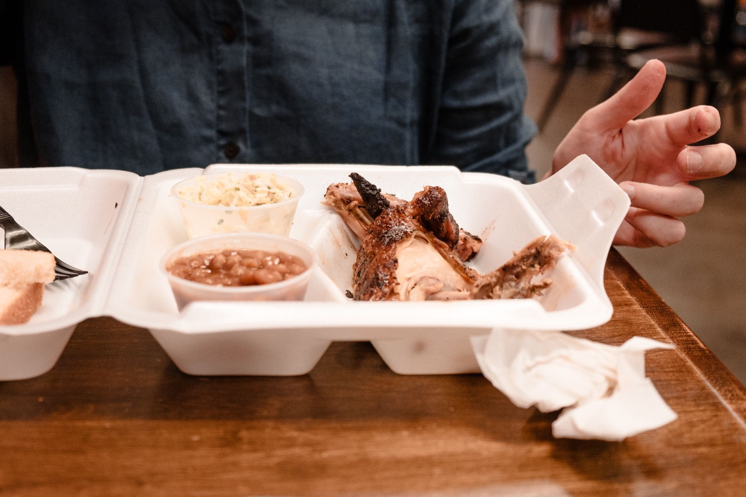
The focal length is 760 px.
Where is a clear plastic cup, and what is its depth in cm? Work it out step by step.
Location: (240, 292)
Edges: (161, 271), (314, 264)
Apparent size = √((314 - 161)² + (271 - 264)²) = 153 px
Actual size ≈ 7.3 cm
Distance from the camera = focal length · actual size / apparent size = 760 · 7.3 / 153 = 36.3 cm
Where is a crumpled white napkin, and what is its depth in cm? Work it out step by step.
Location: (576, 381)
Edges: (472, 347), (675, 412)
Apparent size = √((675 - 472)² + (412 - 347)²) = 213 px
Actual size ≈ 9.4 cm
Distance from the camera = focal length · actual size / apparent size = 760 · 9.4 / 213 = 33.5 cm
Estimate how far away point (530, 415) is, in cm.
34.9
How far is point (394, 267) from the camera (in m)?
0.398
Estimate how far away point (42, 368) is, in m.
0.361
